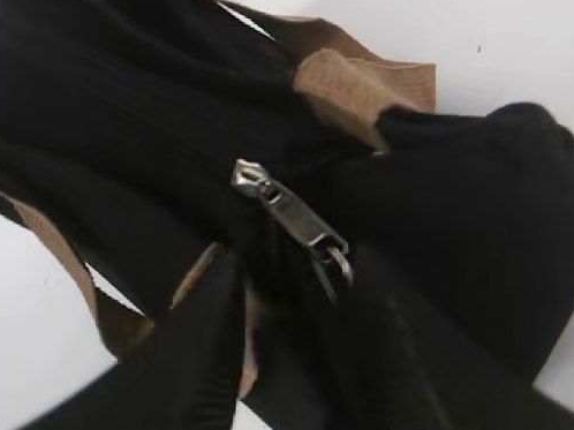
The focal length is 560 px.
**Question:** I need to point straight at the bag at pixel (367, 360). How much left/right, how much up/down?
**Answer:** Right by 1.2 centimeters, down by 0.1 centimeters.

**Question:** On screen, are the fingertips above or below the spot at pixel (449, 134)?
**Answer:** Below.

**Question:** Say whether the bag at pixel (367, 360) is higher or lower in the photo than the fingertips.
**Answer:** Lower.

